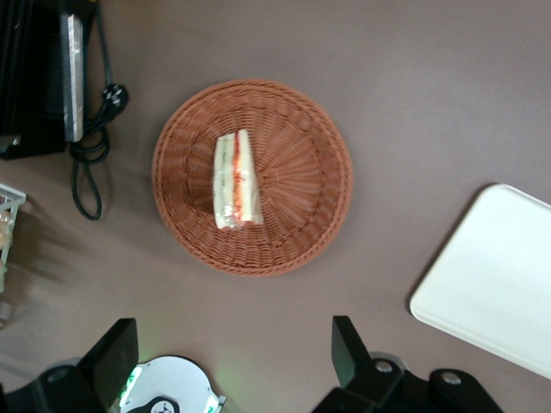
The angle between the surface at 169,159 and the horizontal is 66°.
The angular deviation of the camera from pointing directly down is 16°.
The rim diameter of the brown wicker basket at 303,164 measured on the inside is 10.7 inches.
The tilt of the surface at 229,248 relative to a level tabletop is 53°.
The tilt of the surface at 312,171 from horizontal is 4°.
